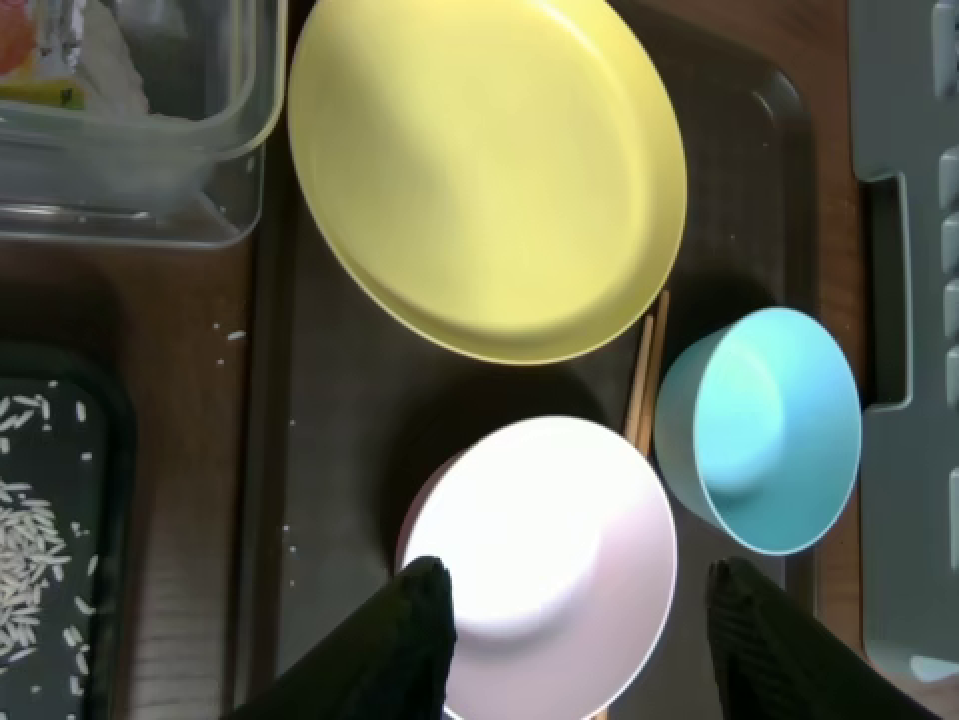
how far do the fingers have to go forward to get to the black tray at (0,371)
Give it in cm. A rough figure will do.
about 11 centimeters
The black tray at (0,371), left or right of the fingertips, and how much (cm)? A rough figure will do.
left by 18 centimeters
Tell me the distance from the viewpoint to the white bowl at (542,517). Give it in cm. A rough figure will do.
about 29 centimeters
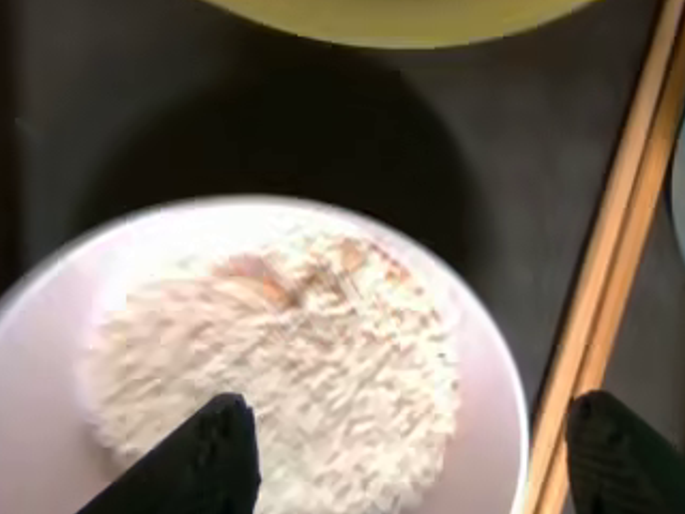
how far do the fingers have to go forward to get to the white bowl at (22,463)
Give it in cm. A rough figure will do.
about 4 centimeters
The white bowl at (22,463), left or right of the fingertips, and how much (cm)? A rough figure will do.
left by 9 centimeters
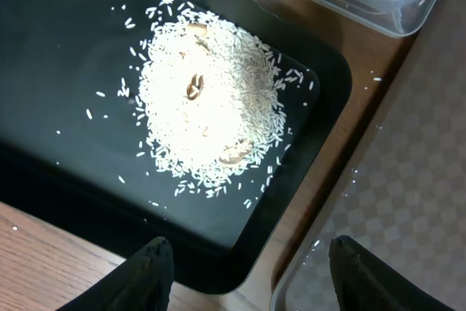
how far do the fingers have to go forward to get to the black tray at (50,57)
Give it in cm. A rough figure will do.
about 15 centimeters
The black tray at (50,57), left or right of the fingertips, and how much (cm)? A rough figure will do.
left by 15 centimeters
